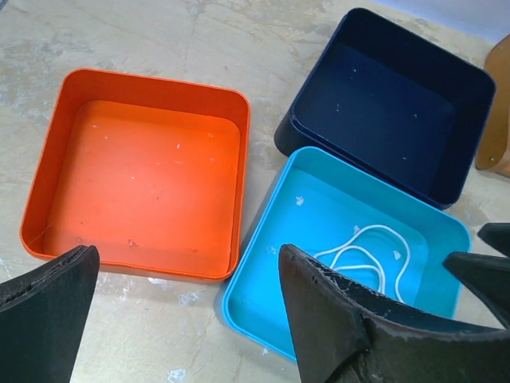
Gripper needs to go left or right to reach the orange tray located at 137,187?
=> Left
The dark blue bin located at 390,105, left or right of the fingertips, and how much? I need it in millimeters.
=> 237 millimeters to the right
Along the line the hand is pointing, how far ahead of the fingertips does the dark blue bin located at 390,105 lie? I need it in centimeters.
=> 28.1 centimeters
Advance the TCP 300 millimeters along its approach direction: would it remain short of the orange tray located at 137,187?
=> Nope
